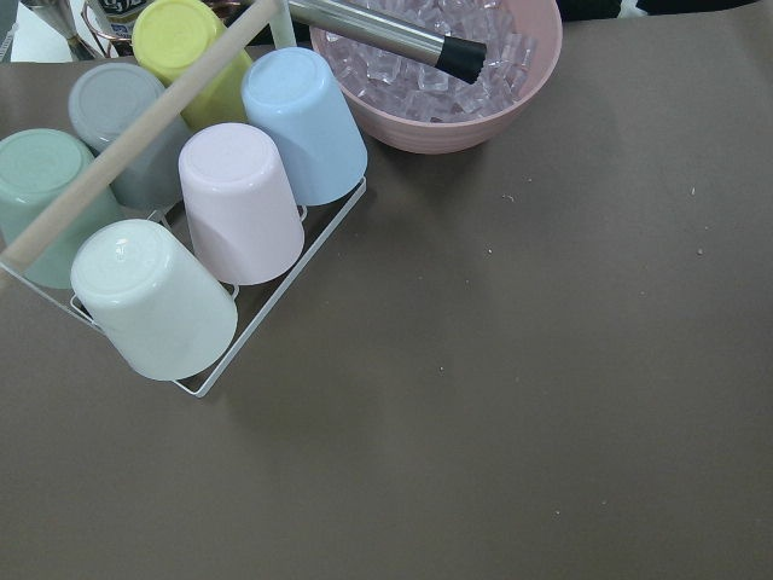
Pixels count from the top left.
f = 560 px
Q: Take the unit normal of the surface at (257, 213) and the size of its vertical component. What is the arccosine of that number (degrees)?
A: 71
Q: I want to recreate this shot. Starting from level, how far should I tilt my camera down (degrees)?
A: 70
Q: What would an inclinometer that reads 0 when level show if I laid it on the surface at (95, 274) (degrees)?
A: 7
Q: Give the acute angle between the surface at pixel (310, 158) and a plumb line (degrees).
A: 19
